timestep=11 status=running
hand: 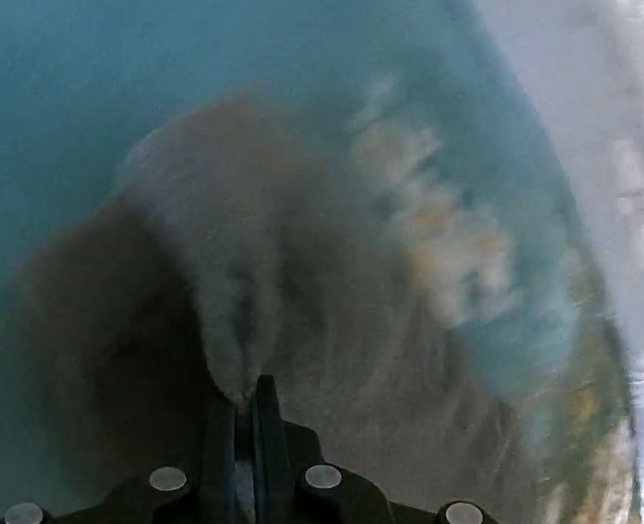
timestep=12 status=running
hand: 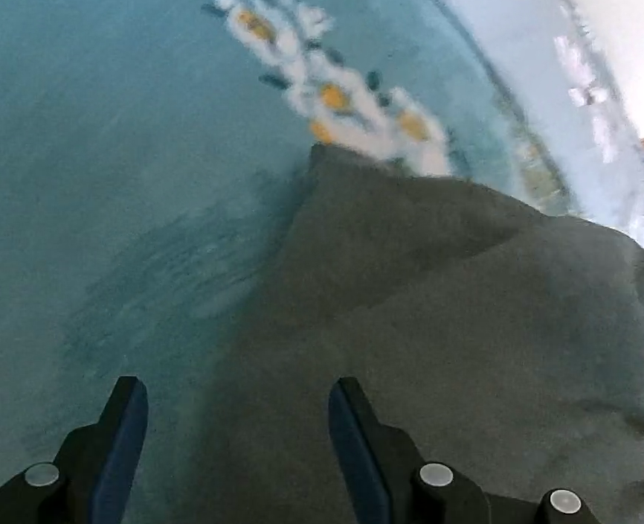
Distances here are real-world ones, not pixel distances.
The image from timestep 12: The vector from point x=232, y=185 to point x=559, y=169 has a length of 485 millimeters.
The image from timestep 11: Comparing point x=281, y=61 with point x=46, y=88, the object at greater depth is point x=281, y=61.
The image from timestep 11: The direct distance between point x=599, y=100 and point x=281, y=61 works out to 711 millimeters.
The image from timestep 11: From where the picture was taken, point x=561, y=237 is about 532 millimeters away.
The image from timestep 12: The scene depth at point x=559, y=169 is 527 millimeters.
